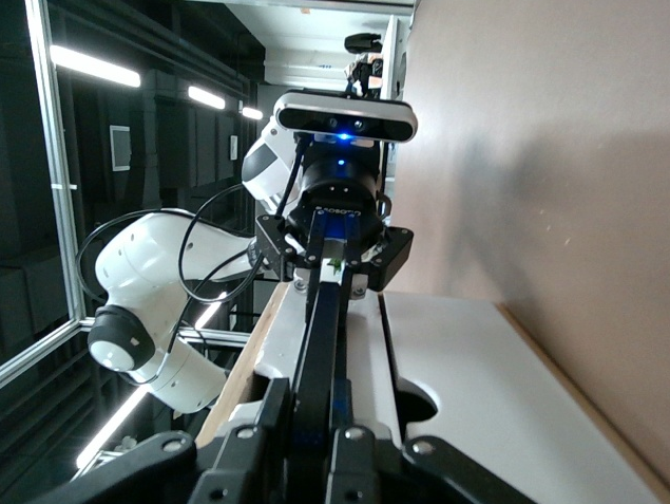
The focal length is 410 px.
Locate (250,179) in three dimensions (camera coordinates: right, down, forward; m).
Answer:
(-0.090, -0.078, 0.439)

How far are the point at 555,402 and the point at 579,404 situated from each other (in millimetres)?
15

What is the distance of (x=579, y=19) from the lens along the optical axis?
0.28 m

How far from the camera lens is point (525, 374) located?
255 millimetres

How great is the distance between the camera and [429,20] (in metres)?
0.93

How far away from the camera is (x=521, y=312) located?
0.34 m

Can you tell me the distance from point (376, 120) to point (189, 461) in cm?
25.7

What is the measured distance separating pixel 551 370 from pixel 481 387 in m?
0.06

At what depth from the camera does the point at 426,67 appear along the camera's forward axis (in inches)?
36.47

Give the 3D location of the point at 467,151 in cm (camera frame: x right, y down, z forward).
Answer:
(17.4, -13.1, 53.3)

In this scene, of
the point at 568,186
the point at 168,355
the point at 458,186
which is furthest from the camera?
the point at 168,355

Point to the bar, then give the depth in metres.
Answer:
(314, 357), 0.165 metres

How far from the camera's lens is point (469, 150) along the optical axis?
1.730ft

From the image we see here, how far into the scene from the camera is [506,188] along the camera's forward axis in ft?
1.28

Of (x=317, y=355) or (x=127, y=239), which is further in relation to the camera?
(x=127, y=239)

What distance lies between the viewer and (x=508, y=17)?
0.43 meters

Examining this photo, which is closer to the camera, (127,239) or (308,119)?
(308,119)

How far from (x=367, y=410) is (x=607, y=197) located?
0.18 metres
